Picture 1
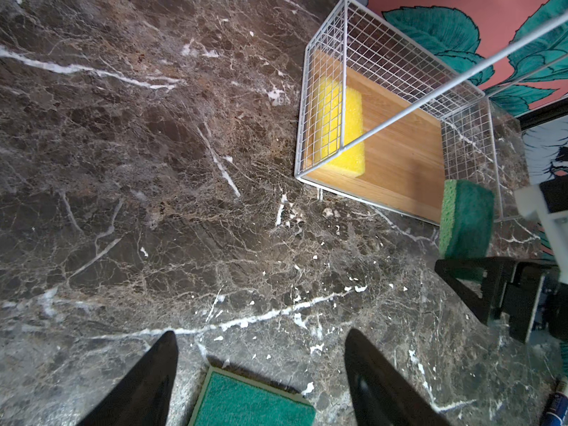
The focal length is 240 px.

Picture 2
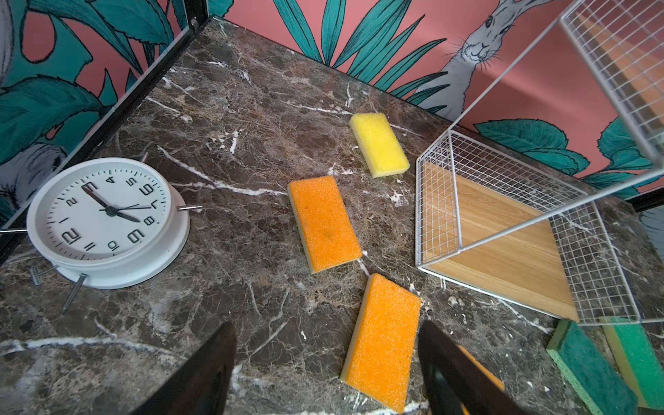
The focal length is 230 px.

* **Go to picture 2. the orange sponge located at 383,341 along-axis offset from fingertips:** 105 mm
